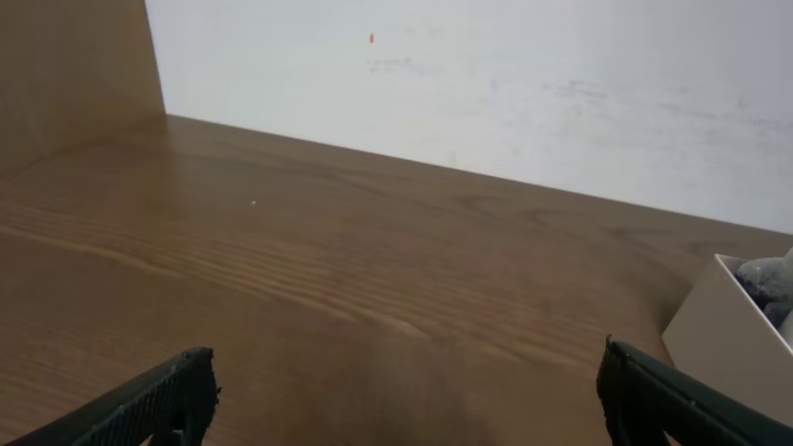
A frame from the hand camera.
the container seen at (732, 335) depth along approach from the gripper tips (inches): 5.3
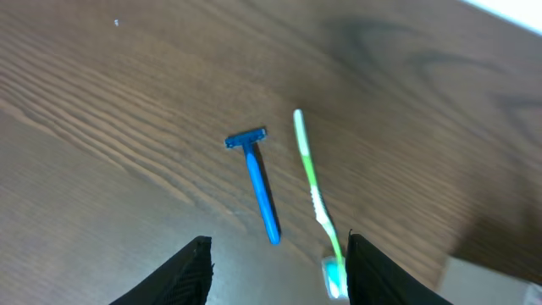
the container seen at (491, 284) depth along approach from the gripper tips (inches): 3.2
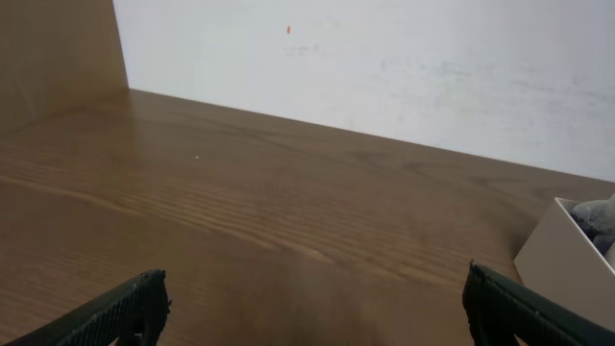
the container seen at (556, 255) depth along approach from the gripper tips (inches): 5.9
